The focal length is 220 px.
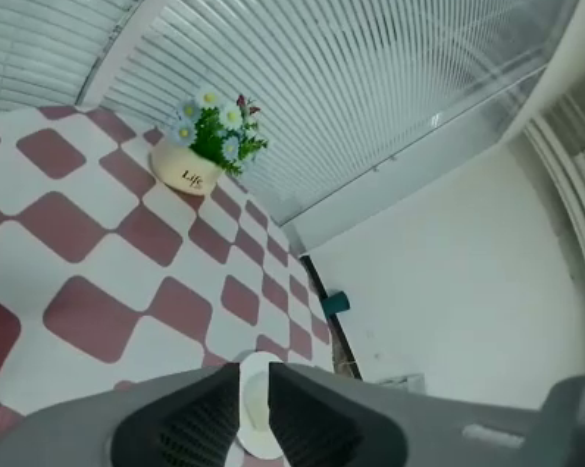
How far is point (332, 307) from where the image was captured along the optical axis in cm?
233.5

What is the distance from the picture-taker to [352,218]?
188.3 centimetres

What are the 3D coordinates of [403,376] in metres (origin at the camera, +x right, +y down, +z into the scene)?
(1.275, 1.524, 2.057)

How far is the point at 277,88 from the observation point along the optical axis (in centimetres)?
50.3

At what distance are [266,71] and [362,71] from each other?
283 mm

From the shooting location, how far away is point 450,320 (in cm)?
194.4

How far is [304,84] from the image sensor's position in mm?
526

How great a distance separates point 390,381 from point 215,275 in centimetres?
267.7

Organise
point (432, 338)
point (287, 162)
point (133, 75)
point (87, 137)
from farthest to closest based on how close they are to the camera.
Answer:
1. point (432, 338)
2. point (287, 162)
3. point (133, 75)
4. point (87, 137)

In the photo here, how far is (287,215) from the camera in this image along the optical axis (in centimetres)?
123.4

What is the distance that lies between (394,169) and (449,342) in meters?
1.895

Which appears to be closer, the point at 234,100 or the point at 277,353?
the point at 277,353

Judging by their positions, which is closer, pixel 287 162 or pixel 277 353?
pixel 277 353

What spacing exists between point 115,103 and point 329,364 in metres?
0.728

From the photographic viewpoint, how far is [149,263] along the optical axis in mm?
236

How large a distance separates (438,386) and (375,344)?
0.869 m

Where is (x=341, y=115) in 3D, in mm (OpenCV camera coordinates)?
(165, -384, 690)

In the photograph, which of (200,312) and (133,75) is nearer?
(200,312)

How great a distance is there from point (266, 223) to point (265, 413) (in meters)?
0.440

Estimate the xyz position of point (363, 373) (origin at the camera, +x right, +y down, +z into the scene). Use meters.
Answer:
(0.871, 1.586, 2.237)

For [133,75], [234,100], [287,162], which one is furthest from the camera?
[287,162]

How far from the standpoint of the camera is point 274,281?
1.534 feet

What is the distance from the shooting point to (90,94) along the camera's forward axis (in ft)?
0.850
